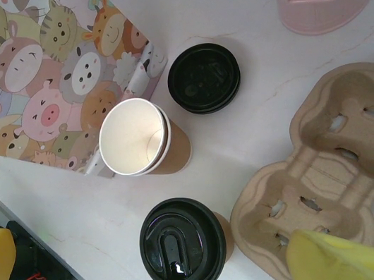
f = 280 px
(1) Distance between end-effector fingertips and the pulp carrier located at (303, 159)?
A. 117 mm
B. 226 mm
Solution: B.
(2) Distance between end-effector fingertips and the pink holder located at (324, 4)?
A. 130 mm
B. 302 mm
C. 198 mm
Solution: B.
